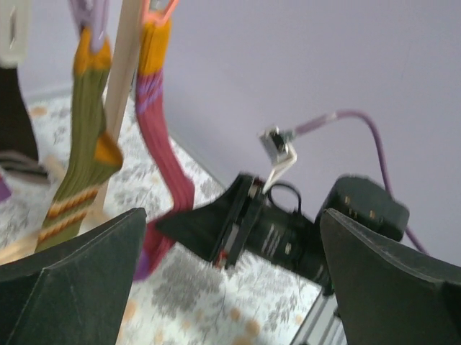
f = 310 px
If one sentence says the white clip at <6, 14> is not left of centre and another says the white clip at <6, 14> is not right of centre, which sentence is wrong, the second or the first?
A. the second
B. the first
B. the first
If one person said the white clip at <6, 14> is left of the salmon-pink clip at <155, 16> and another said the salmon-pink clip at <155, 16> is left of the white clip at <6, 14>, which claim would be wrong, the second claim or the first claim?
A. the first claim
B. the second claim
B. the second claim
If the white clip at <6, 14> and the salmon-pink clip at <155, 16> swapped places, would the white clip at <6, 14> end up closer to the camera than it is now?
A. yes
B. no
B. no
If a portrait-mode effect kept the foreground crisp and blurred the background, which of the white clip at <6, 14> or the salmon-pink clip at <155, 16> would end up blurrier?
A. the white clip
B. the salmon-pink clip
B. the salmon-pink clip
